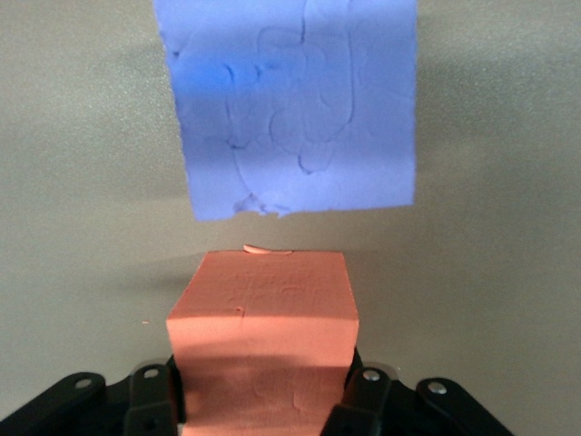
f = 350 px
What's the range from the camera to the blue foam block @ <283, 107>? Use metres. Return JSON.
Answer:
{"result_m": 0.088}
